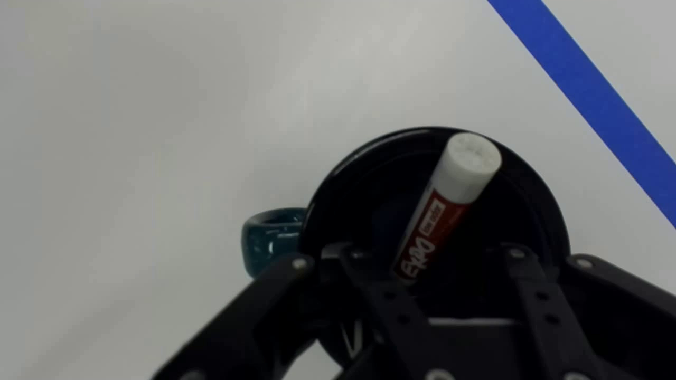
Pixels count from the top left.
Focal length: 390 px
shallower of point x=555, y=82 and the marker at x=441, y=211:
the marker at x=441, y=211
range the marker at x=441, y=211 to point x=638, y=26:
7.1 inches
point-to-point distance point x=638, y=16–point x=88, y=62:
12.7 inches
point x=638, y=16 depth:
8.6 inches
